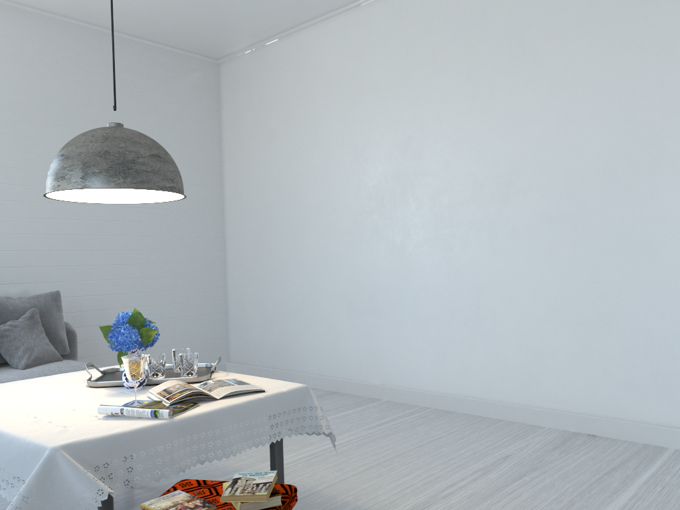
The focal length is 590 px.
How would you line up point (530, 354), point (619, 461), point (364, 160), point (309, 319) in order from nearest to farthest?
point (619, 461)
point (530, 354)
point (364, 160)
point (309, 319)

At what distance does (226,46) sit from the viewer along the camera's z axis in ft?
21.3

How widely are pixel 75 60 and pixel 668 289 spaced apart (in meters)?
5.48

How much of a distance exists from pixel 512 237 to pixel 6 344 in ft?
13.1

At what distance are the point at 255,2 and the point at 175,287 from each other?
3035 mm

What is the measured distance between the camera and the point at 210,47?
21.3 ft

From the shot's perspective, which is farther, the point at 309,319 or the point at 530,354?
the point at 309,319

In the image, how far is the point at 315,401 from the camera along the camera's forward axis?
8.54 ft

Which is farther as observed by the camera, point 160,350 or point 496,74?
point 160,350

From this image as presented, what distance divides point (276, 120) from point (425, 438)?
372cm

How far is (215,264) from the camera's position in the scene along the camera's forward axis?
686 cm

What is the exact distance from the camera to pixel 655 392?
3873mm

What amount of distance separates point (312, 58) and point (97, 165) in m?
3.97

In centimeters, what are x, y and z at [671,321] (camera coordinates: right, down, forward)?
(214, 36, 380)

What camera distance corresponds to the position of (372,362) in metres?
5.48

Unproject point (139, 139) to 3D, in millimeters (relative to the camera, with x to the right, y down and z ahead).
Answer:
(-857, -542, 2521)

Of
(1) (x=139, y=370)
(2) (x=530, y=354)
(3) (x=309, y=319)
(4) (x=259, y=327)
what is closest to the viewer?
(1) (x=139, y=370)

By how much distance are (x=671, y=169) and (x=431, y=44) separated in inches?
86.2

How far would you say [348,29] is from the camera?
557 cm

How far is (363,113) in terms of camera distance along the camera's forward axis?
18.0ft

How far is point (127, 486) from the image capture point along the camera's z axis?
6.52ft

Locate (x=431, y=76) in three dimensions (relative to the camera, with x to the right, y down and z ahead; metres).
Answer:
(0.78, -1.60, 4.97)

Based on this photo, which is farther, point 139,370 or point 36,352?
point 36,352
